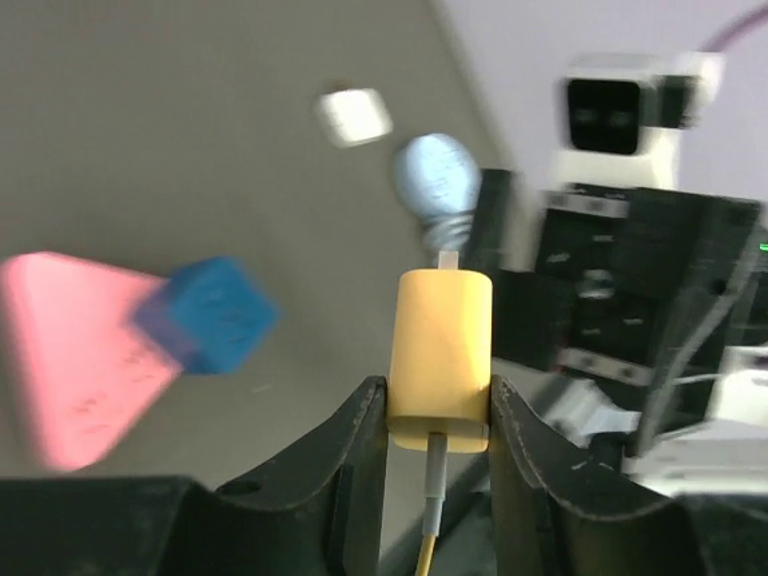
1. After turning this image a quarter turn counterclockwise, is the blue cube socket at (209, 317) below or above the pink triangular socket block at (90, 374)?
Above.
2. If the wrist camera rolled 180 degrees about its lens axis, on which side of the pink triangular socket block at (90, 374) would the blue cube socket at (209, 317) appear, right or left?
Left.
